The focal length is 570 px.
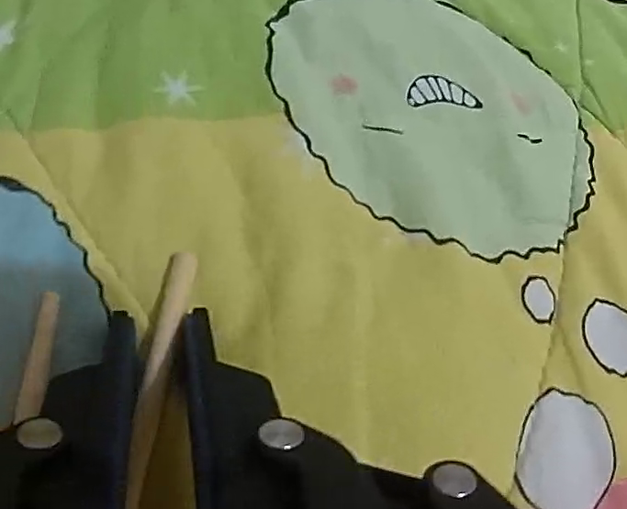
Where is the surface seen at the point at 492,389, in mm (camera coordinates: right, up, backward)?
(45, -33, -131)

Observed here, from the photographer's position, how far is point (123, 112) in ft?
0.493

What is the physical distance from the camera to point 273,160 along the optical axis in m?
0.150

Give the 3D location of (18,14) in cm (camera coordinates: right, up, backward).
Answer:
(-10.2, 8.5, -16.7)

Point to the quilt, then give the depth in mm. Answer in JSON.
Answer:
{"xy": [430, 89], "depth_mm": 175}

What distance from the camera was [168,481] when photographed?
108mm

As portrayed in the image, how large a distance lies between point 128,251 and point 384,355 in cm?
6.5

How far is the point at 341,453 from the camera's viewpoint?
0.261ft

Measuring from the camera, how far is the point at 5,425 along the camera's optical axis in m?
0.104

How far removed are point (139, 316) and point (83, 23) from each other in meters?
0.111

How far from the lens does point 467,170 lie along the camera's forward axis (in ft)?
0.530

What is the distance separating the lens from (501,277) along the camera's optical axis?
5.76 inches

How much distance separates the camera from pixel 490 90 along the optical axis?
18.1 cm

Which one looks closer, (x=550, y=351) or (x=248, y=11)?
(x=550, y=351)

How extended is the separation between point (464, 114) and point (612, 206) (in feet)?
0.193

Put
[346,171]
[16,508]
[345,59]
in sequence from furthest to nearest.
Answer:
[345,59]
[346,171]
[16,508]

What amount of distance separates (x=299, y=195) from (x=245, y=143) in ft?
0.071

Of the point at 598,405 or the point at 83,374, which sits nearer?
the point at 83,374
